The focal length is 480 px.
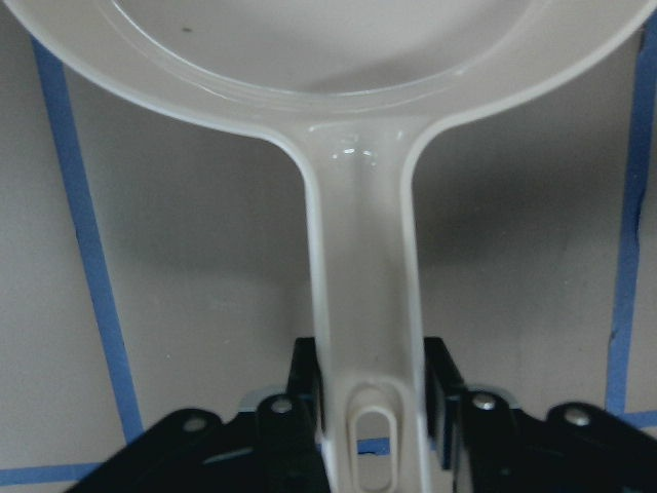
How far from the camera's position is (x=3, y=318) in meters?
0.214

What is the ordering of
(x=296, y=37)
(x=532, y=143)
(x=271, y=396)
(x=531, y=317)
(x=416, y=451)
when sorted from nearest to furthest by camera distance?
(x=271, y=396) → (x=416, y=451) → (x=296, y=37) → (x=532, y=143) → (x=531, y=317)

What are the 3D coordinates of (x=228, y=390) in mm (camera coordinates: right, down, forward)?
(-51, 69, 227)

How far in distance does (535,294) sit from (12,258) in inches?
9.14

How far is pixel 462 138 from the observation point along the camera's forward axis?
200 millimetres

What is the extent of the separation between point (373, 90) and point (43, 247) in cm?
15.4

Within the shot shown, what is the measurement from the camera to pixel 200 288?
21.4 cm

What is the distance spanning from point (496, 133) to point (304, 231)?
0.091 m

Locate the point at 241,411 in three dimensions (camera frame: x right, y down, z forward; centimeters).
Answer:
(-2.2, 3.8, 10.9)

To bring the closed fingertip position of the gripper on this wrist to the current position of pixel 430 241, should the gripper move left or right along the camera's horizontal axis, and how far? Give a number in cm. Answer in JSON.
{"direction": "right", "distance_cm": 3.0}

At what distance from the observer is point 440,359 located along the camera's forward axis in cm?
14.0

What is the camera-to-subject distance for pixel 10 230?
203 millimetres

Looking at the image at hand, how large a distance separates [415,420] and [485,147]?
0.115 m

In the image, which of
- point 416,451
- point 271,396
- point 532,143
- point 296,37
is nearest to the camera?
point 271,396

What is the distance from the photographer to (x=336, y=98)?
18.5 cm

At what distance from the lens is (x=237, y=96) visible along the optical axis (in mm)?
178

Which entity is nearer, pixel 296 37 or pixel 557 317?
pixel 296 37

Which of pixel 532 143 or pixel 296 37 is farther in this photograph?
pixel 532 143

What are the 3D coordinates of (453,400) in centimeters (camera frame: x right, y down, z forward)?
(2.9, 3.9, 12.1)

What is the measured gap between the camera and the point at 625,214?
0.212m

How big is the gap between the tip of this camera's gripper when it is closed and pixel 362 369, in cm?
0.7

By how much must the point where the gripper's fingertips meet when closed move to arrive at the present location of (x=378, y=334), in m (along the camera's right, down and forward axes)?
(0.002, -0.010, -0.006)

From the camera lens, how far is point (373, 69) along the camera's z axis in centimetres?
18.3

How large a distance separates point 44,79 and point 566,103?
21.0 centimetres

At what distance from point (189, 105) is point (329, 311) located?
8.0cm

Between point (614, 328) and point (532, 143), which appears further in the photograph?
point (614, 328)

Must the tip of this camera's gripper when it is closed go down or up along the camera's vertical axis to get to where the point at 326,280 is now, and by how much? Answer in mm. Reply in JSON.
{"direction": "up", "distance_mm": 27}
